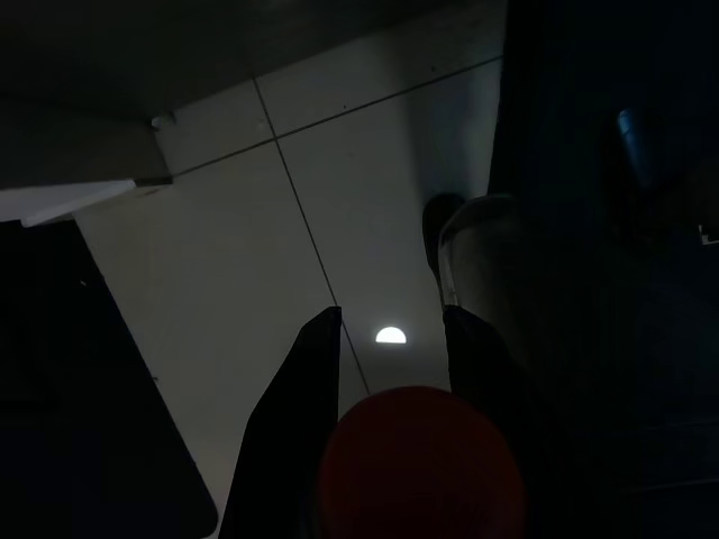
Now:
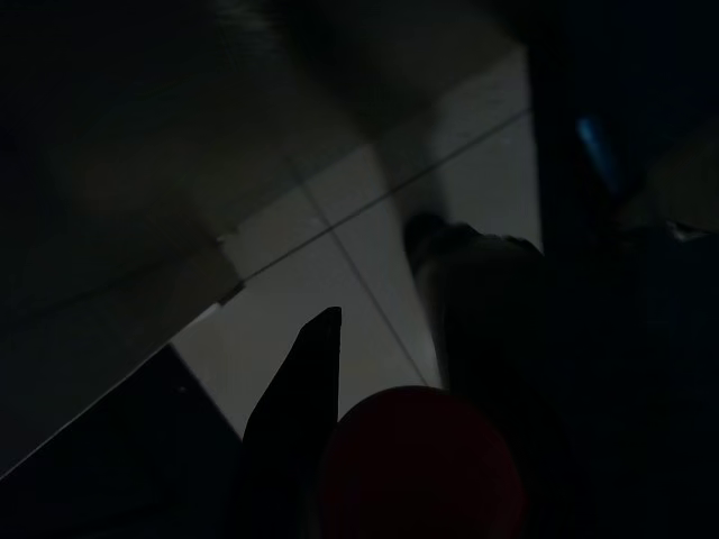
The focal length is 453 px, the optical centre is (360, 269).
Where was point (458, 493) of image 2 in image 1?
on the gripper
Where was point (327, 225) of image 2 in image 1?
[272, 134]
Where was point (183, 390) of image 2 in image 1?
[84, 283]
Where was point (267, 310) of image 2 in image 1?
[192, 213]
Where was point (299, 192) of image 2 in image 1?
[249, 90]
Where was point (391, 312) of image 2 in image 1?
[321, 242]
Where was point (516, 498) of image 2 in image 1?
on the gripper
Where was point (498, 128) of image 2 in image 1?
[467, 69]
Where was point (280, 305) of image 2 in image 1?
[206, 211]
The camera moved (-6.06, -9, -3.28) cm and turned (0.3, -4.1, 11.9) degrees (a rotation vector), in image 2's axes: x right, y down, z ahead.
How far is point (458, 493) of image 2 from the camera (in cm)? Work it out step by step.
Match in image 1: it moves with the camera, so can't triangulate
Depth ~ 6.5 cm
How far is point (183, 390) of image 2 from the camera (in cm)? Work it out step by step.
Match in image 1: (84, 283)
Lens distortion: small
With the camera's turn undone = (84, 283) rotated by (-0.3, 4.1, -11.9) degrees = (135, 336)
Disparity in y = 336 - 390 = -54 px
Pixels from centre = 336 - 269 = 67 px
Depth = (focal length * move down - pixels from centre * move ahead) / disparity = (453 * (-9) - 67 * (-3.28)) / (-54) = (-4077 - (-219.76)) / (-54) = -3857.24 / (-54) = 71.4 cm
